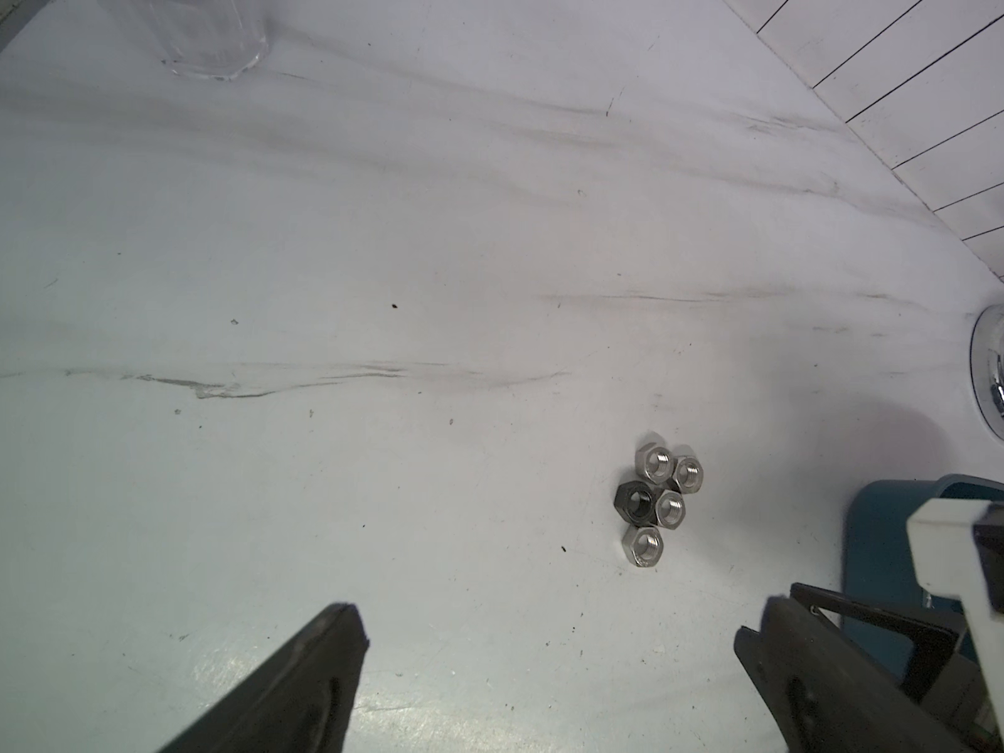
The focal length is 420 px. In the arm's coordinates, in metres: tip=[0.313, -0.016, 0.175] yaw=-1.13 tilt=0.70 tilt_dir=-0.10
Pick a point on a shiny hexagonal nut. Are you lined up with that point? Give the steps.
Shiny hexagonal nut: at (643, 539)
Going straight down, the gripper lands at: (434, 504)
Error right in the image ≈ 0.138 m
Error up in the image ≈ -0.030 m
Image right, in the arm's axes = (cos(yaw), sin(yaw)) = (cos(-1.13), sin(-1.13)) = (0.427, -0.904)
Image up, in the arm's axes = (-sin(yaw), cos(yaw)) = (0.904, 0.427)
Move = error right × image right + error up × image up = 0.138 × (0.427, -0.904) + (-0.030) × (0.904, 0.427) = (0.032, -0.138) m
Goal = tip + move = (0.313, -0.016) + (0.032, -0.138) = (0.345, -0.154) m
Distance to move = √(0.032² + (-0.138)²) = 0.142 m
Lined up (within 0.02 m)? 0.142 ≥ 0.02, so no
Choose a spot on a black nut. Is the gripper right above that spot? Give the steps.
Black nut: at (635, 500)
Going straight down, the gripper lands at: (434, 504)
Error right in the image ≈ 0.133 m
Error up in the image ≈ -0.005 m
Image right, in the arm's axes = (cos(yaw), sin(yaw)) = (cos(-1.13), sin(-1.13)) = (0.427, -0.904)
Image up, in the arm's axes = (-sin(yaw), cos(yaw)) = (0.904, 0.427)
Move = error right × image right + error up × image up = 0.133 × (0.427, -0.904) + (-0.005) × (0.904, 0.427) = (0.052, -0.122) m
Goal = tip + move = (0.313, -0.016) + (0.052, -0.122) = (0.365, -0.138) m
Distance to move = √(0.052² + (-0.122)²) = 0.133 m
Lined up (within 0.02 m)? 0.133 ≥ 0.02, so no
